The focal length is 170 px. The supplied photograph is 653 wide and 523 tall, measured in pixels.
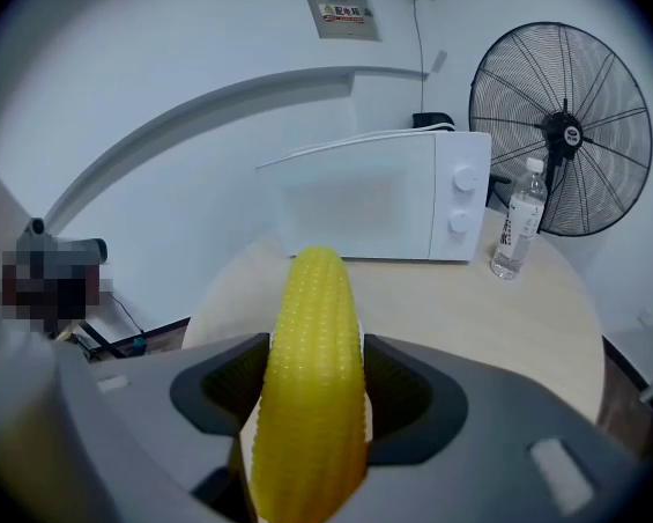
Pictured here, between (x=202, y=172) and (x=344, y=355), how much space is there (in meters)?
1.26

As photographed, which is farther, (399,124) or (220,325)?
(399,124)

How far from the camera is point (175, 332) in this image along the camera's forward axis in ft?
4.21

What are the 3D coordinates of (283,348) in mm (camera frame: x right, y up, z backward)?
(-20, -41, -76)

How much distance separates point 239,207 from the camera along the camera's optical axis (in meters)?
1.06

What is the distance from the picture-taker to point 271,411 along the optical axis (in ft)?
0.20

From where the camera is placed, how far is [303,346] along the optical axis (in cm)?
7.5

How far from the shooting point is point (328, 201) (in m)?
0.34

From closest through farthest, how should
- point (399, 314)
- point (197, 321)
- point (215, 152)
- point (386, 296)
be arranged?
point (399, 314) < point (386, 296) < point (197, 321) < point (215, 152)

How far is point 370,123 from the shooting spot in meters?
0.97

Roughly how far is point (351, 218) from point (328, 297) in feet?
0.92

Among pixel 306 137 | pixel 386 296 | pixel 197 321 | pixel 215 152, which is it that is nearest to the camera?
pixel 386 296

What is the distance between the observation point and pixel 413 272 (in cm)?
34.8

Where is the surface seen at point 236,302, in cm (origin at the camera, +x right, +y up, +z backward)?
(-21.6, -10.1, -38.6)

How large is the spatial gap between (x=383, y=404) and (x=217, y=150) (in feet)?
4.17

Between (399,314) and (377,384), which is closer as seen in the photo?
(377,384)

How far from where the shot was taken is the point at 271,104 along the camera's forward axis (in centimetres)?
80.3

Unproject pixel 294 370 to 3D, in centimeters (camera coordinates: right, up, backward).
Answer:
(-1.4, -4.8, -6.9)

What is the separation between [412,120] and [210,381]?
1599 millimetres

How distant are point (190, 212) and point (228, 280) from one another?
87.0 cm

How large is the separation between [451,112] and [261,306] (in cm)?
168.4

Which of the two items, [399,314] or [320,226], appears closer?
[399,314]

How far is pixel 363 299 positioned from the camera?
0.32m
